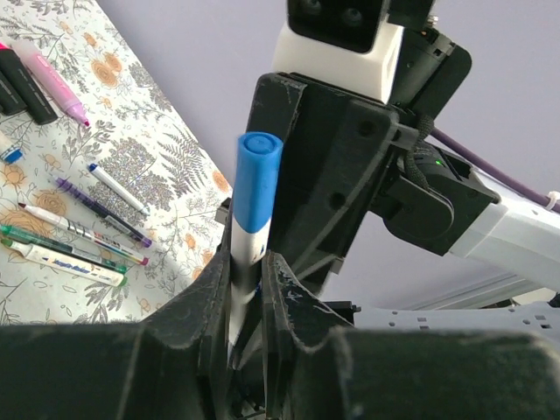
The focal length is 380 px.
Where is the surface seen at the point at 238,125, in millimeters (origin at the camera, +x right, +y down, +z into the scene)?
(-71, -142, 630)

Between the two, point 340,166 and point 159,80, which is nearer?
point 340,166

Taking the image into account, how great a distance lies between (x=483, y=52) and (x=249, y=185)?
1.867ft

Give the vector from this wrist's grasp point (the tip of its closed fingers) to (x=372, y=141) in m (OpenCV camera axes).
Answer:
(0.051, -0.049, 0.014)

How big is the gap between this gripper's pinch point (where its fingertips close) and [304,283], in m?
0.062

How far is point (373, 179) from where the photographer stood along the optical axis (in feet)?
0.617

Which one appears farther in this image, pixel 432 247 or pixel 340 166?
pixel 432 247

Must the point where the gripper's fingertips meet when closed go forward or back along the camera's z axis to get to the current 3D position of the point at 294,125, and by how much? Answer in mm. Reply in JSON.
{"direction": "forward", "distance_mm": 26}

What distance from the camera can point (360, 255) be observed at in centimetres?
72.6

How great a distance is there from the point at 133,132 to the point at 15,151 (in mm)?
190

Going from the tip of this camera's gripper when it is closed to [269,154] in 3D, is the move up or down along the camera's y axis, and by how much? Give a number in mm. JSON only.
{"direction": "up", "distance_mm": 35}

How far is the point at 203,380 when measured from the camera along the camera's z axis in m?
0.062

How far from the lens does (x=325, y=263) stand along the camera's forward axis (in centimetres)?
19.1

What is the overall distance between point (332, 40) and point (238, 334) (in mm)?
132

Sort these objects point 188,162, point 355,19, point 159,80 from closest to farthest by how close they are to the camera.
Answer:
point 355,19
point 188,162
point 159,80

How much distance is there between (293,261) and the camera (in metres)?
0.159

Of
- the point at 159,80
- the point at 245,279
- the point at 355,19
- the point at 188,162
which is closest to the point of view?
the point at 245,279

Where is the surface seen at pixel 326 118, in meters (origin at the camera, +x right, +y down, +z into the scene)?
(0.021, -0.041, 0.172)

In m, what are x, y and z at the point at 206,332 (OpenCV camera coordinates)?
(-0.014, 0.024, 0.071)

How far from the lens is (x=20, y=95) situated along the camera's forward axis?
1.111ft

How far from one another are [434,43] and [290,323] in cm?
20.4

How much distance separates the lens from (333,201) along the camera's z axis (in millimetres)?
166

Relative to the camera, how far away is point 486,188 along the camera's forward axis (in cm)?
27.3

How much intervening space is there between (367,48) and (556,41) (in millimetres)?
520

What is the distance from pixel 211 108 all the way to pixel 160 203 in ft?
0.759

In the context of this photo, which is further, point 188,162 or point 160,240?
point 188,162

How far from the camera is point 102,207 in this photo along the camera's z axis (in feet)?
1.200
